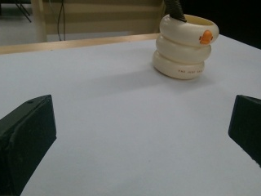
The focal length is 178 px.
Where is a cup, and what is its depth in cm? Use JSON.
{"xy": [186, 49], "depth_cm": 29.8}
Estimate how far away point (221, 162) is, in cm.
19.6
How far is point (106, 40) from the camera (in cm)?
52.2
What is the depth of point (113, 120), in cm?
23.0
